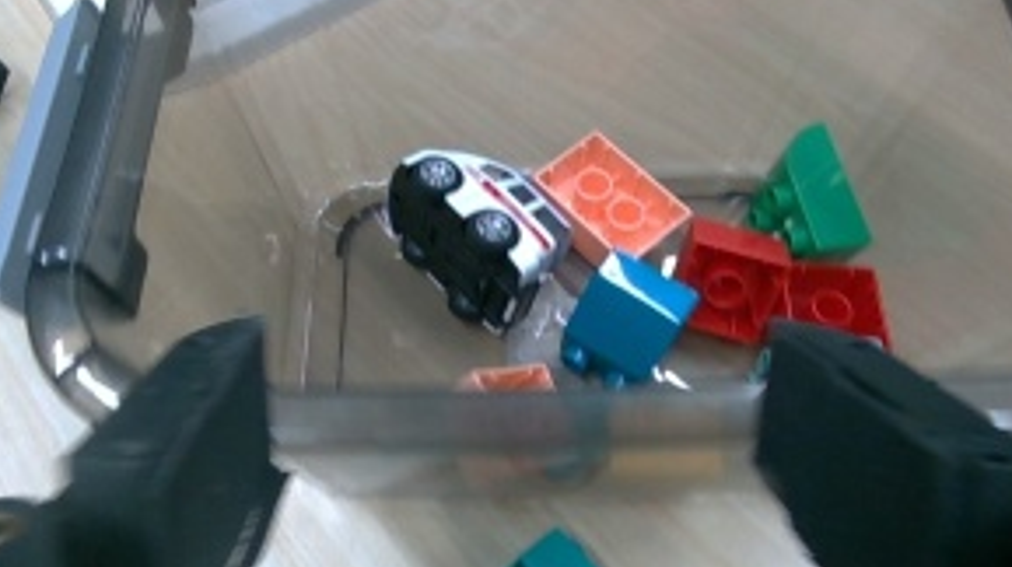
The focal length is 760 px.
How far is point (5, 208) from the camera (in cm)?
16.8
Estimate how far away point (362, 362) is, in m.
0.275
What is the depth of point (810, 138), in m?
0.261
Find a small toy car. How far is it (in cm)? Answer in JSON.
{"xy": [481, 232], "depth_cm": 23.9}
